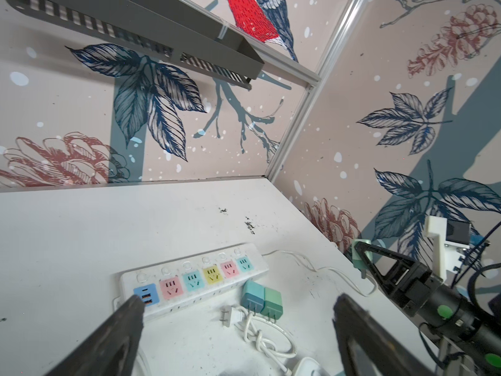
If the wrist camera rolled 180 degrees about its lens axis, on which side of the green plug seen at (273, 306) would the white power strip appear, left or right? Right.
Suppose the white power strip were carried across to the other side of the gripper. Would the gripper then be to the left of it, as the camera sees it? Yes.
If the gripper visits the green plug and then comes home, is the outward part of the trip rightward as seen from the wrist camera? Yes.
